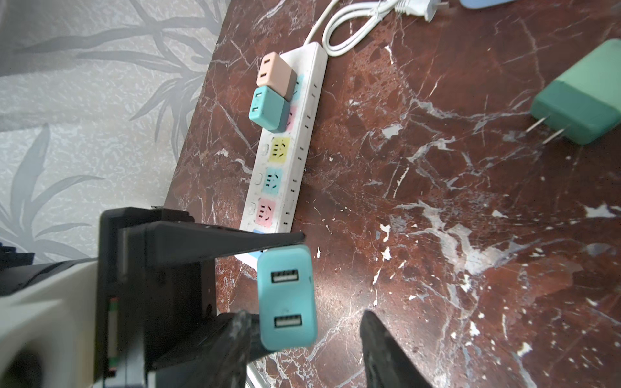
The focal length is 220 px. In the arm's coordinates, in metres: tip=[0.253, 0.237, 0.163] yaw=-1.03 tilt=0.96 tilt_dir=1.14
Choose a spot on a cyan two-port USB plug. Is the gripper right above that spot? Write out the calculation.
Cyan two-port USB plug: at (287, 297)
Going straight down, the gripper lands at: (308, 317)
Error right in the image ≈ -0.007 m
Error up in the image ≈ 0.008 m
Image right, in the arm's axes = (cos(yaw), sin(yaw)) = (cos(-1.03), sin(-1.03)) = (0.515, -0.857)
Image up, in the arm's axes = (-sin(yaw), cos(yaw)) = (0.857, 0.515)
Move = error right × image right + error up × image up = -0.007 × (0.515, -0.857) + 0.008 × (0.857, 0.515) = (0.003, 0.010) m
Goal = tip + move = (0.253, 0.237) + (0.003, 0.010) = (0.256, 0.247) m
Distance to move = √(0.003² + 0.010²) = 0.010 m
Lined up (within 0.02 m)? 0.010 < 0.02, so yes
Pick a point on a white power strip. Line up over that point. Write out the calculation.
White power strip: at (288, 148)
Going straight down, the gripper lands at: (308, 317)
Error right in the image ≈ -0.115 m
Error up in the image ≈ 0.160 m
Image right, in the arm's axes = (cos(yaw), sin(yaw)) = (cos(-1.03), sin(-1.03)) = (0.515, -0.857)
Image up, in the arm's axes = (-sin(yaw), cos(yaw)) = (0.857, 0.515)
Move = error right × image right + error up × image up = -0.115 × (0.515, -0.857) + 0.160 × (0.857, 0.515) = (0.078, 0.181) m
Goal = tip + move = (0.253, 0.237) + (0.078, 0.181) = (0.331, 0.418) m
Distance to move = √(0.078² + 0.181²) = 0.197 m
Lined up before the move (within 0.02 m)? 0.197 ≥ 0.02, so no
